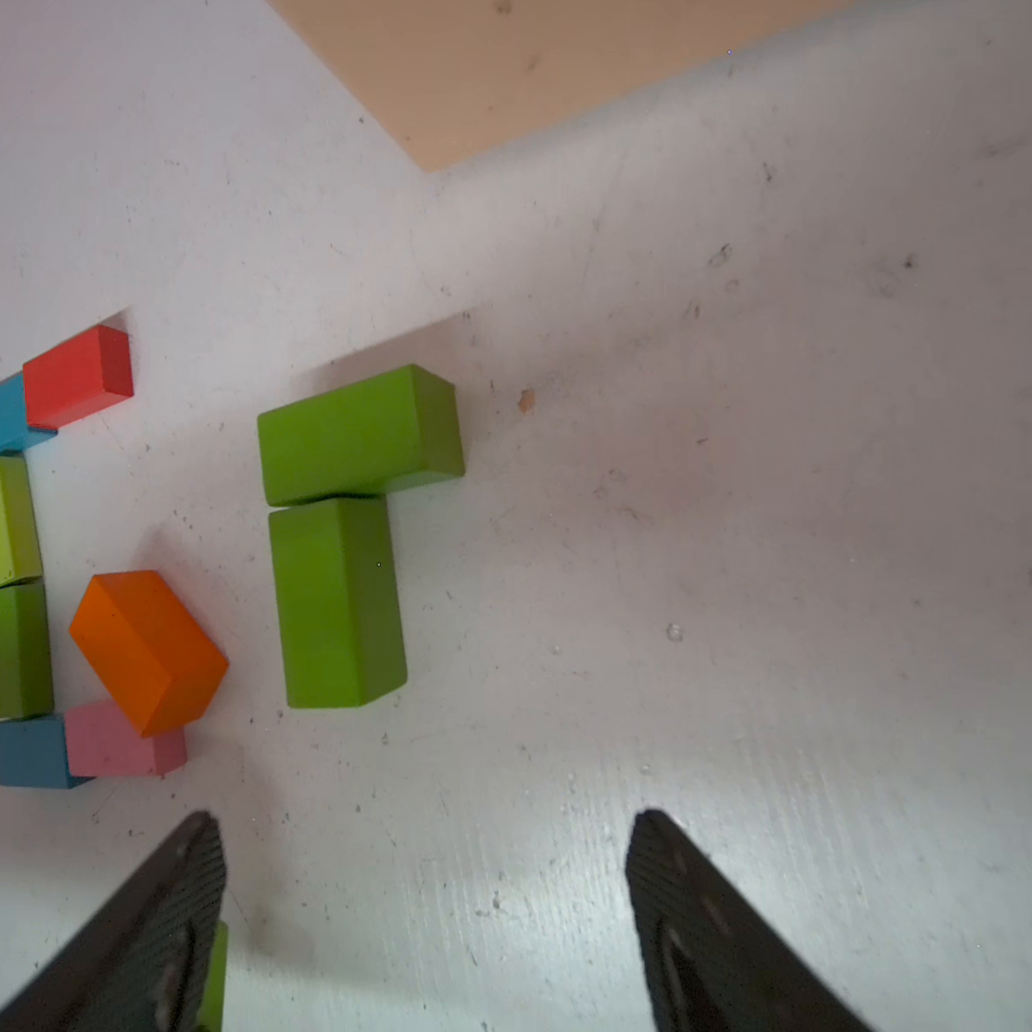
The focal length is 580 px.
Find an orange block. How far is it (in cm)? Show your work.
Position in the image: (157, 661)
Endpoints: (97, 575), (197, 718)
Apparent span = sqrt((197 - 97)^2 + (718 - 575)^2) = 174 px
Physical span ≈ 6.8 cm
Depth = focal length * physical span / apparent span = 580 * 6.8 / 174 = 22.7 cm
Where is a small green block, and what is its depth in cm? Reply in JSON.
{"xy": [1, 493], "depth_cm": 29.7}
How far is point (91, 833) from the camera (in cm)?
28.4
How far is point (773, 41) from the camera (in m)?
0.155
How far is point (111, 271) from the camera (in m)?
0.281
